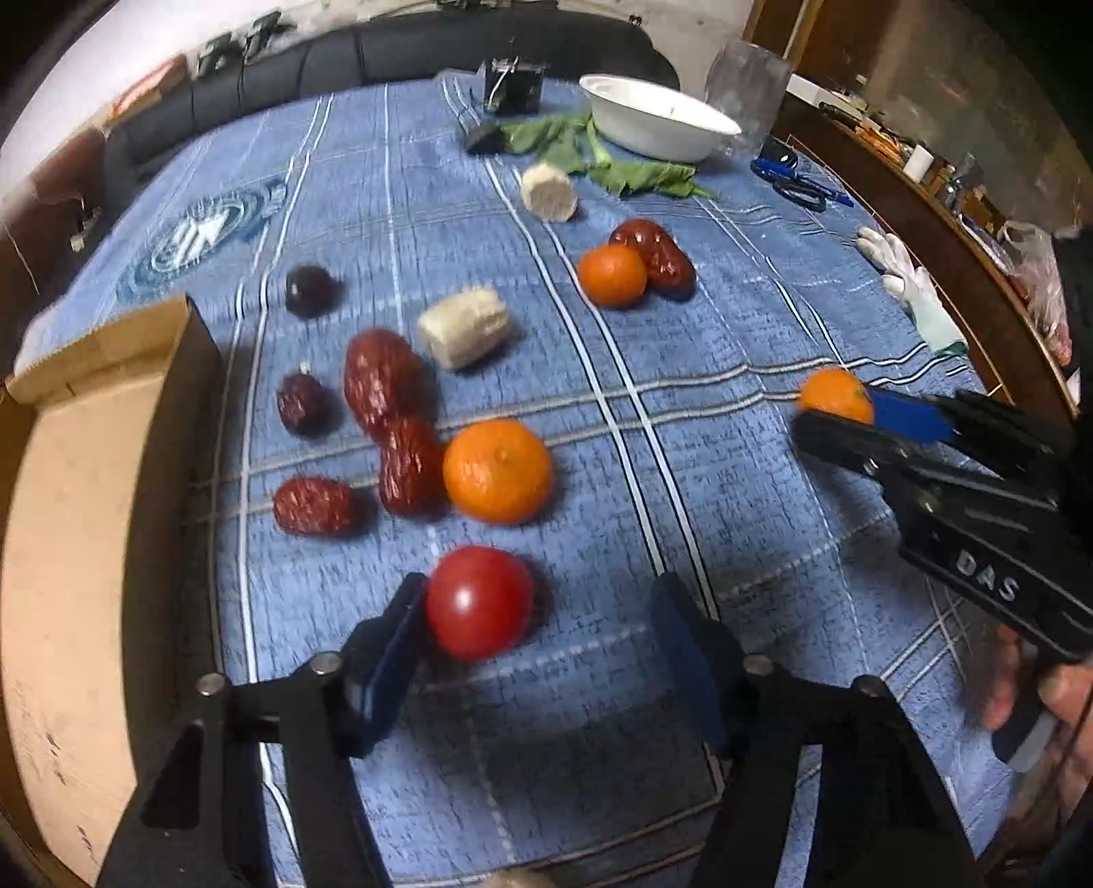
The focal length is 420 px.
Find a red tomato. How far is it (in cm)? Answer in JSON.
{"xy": [479, 596], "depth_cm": 9.9}
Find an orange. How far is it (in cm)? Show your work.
Position in the image: (499, 470)
Opposite edges: (443, 472), (553, 472)
Span in pixels = 553 − 443 = 110 px
Actual span ≈ 3.2 cm
Depth = focal length × actual span / span in pixels = 420 × 3.2 / 110 = 12.2 cm
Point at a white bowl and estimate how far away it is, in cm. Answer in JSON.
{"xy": [654, 121], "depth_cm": 23.0}
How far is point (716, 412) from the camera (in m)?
0.166
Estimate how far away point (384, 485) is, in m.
0.119
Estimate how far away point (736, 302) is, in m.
0.194
